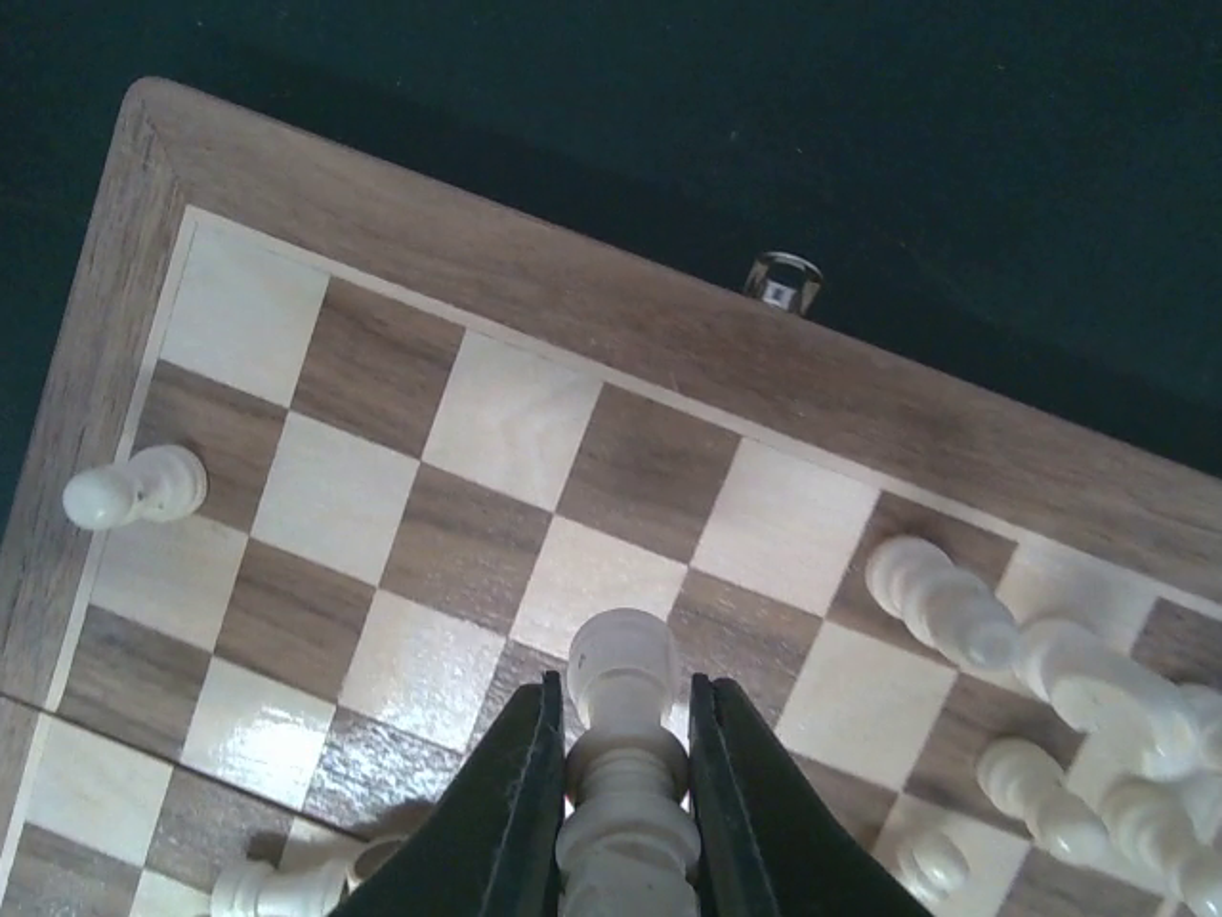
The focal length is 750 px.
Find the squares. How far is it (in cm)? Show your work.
Position in the image: (499, 423)
Edges: (443, 394), (579, 446)
Size in the image = sqrt((579 - 443)^2 + (446 - 394)^2) = 146 px
True size ≈ 3.0 cm
Depth = focal length * true size / size in the image = 750 * 3.0 / 146 = 15.4 cm
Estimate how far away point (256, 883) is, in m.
0.167
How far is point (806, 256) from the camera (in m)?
0.171
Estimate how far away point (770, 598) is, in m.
0.158
